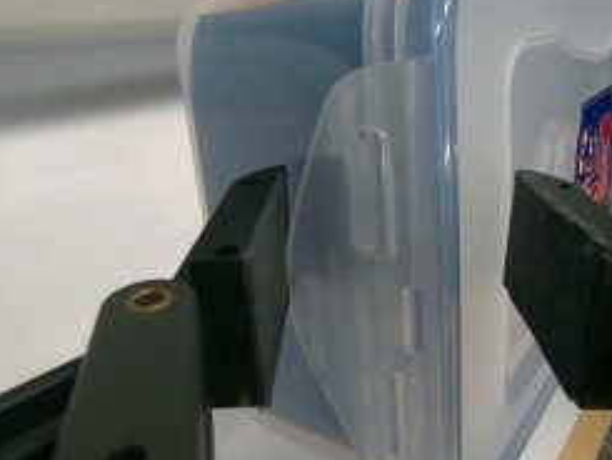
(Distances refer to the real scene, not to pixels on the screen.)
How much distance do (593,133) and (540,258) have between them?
0.129 meters

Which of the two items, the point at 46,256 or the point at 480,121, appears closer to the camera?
the point at 480,121

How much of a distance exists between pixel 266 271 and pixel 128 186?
16.8cm

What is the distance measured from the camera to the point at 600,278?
74 mm

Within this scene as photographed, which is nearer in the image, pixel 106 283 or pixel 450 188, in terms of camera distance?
pixel 450 188

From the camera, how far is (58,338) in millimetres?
194

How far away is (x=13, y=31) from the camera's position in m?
0.241

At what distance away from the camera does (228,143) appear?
14.1cm

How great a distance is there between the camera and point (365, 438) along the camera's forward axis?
0.426 ft

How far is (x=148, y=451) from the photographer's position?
0.053 m

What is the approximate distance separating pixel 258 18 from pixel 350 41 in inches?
1.08

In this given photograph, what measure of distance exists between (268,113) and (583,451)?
26.6cm

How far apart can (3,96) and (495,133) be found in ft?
0.667

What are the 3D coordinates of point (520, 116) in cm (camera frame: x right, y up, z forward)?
(5.9, 3.1, 14.3)

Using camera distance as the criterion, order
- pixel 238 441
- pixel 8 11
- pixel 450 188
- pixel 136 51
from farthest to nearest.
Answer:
pixel 136 51 → pixel 8 11 → pixel 238 441 → pixel 450 188

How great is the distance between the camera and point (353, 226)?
107 mm

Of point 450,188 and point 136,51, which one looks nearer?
point 450,188

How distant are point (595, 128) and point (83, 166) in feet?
0.678

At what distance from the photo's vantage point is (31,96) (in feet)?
0.793

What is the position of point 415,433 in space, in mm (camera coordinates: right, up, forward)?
(24, -43, 114)

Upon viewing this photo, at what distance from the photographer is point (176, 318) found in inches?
2.83

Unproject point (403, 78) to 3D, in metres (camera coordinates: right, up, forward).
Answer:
(0.017, 0.026, 0.091)

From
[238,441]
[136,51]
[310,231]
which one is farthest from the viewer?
[136,51]
